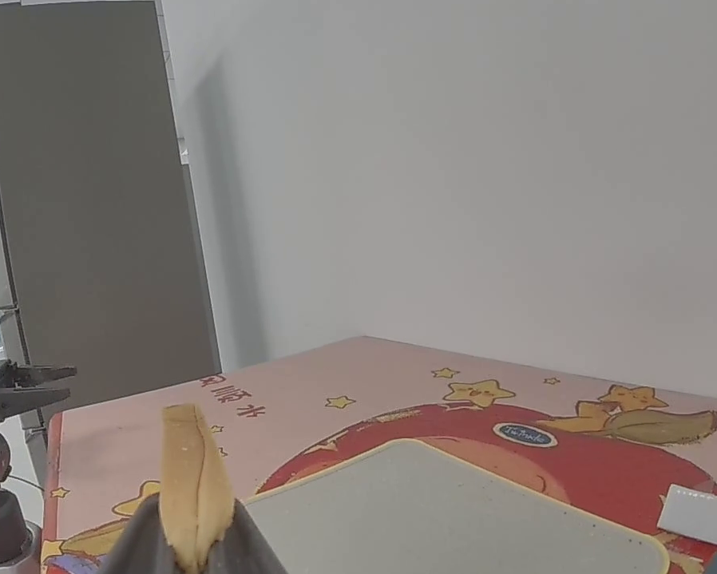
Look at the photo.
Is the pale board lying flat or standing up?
lying flat
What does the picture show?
A close view over a table with a pink and red cartoon-patterned cover and a pale yellow-edged board, with a plain wall and a tall grey panel behind.
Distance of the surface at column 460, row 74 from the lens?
Its depth is about 57.2 cm.
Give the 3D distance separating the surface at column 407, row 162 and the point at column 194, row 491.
Somewhere around 66.5 cm.
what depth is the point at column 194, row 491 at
Around 7.4 cm.
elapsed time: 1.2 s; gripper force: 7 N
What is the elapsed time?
The elapsed time is 1.2 s.
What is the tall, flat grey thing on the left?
a door or cabinet-like panel
